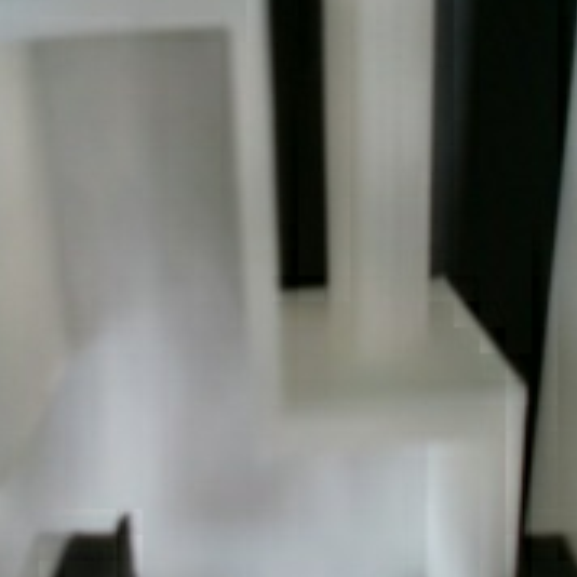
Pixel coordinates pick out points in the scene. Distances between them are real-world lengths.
A straight line from the spot at (290, 299) to the spot at (66, 306) would be 3.9 cm long.
The z-distance from the camera to the spot at (494, 254) is 9.1 cm.
The actual distance between the spot at (296, 568) and the spot at (209, 157) is close to 4.8 cm.
Looking through the camera, the spot at (296, 568) is about 9.9 cm away.
The scene depth at the spot at (209, 157) is 8.5 cm.
The spot at (504, 286) appears at a camera distance of 9.2 cm.
Looking through the camera, the spot at (66, 306) is about 8.8 cm away.
